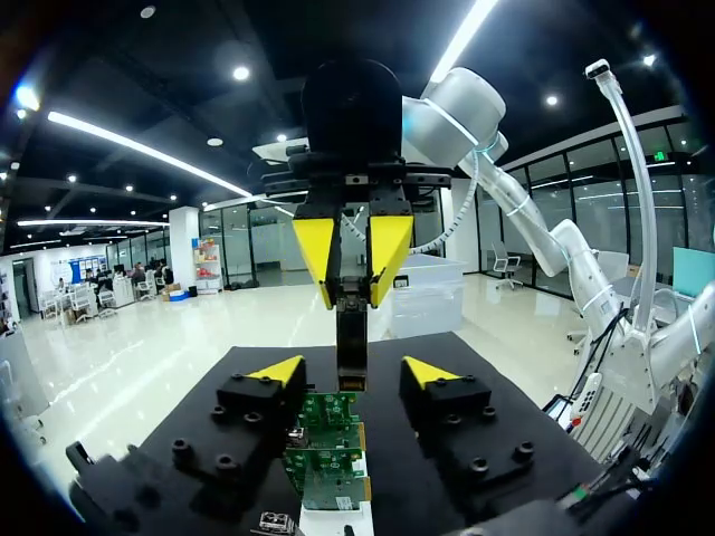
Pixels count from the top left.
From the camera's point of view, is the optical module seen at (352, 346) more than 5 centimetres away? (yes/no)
yes
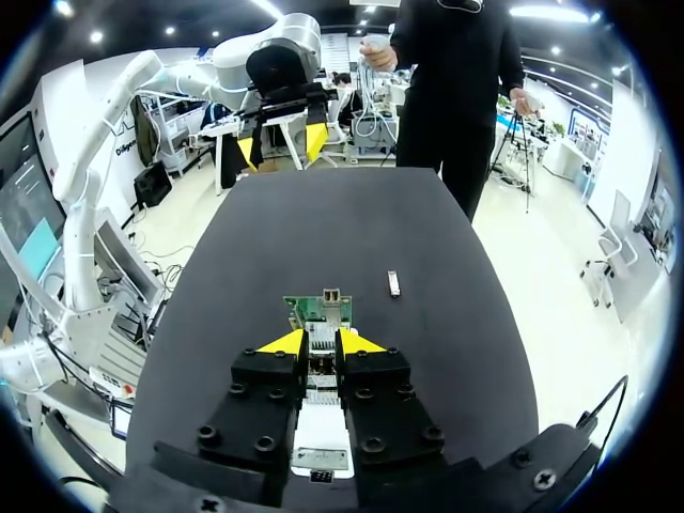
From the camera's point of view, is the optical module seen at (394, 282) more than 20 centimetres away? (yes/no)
yes
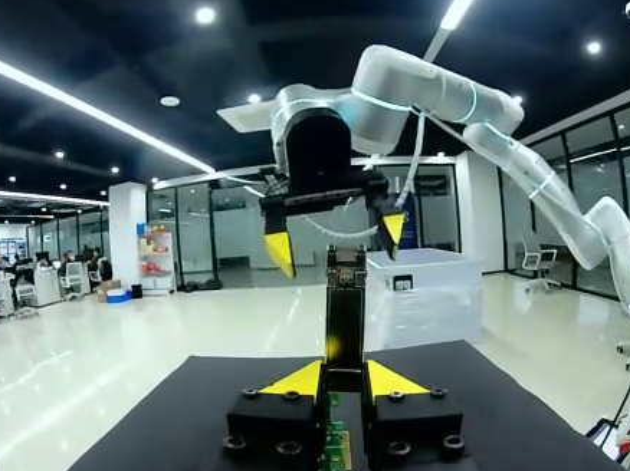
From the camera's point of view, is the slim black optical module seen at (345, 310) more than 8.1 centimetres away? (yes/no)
yes
